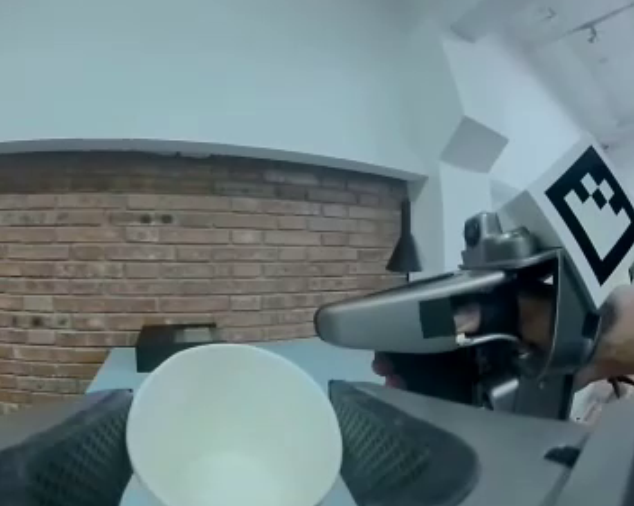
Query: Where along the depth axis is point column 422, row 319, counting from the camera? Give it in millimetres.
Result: 138 millimetres
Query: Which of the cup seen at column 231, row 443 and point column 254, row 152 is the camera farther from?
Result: Point column 254, row 152
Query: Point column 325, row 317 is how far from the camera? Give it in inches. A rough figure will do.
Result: 6 inches
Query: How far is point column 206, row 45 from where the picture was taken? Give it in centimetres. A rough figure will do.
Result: 74 centimetres
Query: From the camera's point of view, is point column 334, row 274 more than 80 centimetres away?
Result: Yes
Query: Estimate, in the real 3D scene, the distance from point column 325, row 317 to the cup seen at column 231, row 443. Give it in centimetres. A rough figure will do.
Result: 10 centimetres
